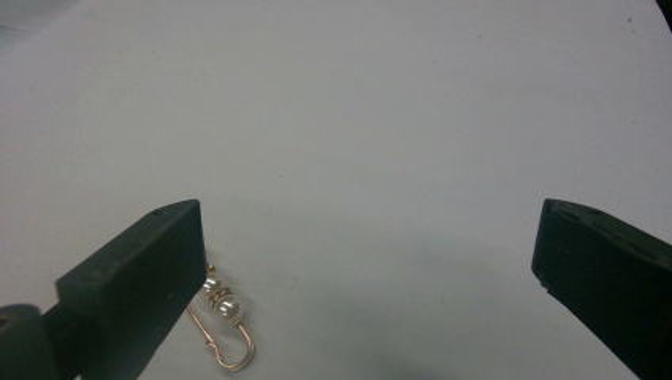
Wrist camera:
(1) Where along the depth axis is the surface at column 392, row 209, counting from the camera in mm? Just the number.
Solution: 172
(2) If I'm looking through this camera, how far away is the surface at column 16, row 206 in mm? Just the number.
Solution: 177
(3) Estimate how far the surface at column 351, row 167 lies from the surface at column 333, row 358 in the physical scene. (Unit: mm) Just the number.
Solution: 97
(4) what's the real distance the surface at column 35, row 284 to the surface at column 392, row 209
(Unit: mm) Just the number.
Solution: 165
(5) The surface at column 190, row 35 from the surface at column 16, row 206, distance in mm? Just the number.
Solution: 174
